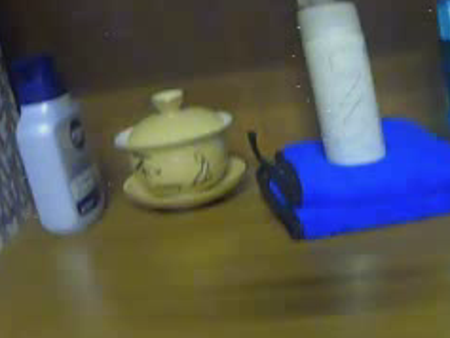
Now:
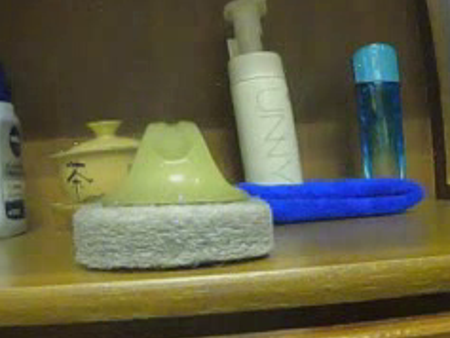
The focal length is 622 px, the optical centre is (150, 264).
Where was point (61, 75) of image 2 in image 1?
[119, 24]
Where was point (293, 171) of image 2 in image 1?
[372, 137]
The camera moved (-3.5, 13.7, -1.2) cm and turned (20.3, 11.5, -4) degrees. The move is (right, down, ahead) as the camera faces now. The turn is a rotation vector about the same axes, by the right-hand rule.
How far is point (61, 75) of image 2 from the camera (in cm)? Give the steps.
Match in image 1: (119, 24)
Lens distortion: too large to triangulate
Estimated depth ≈ 51.4 cm
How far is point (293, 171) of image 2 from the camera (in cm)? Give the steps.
Match in image 1: (372, 137)
Lens distortion: too large to triangulate
Estimated depth ≈ 44.3 cm
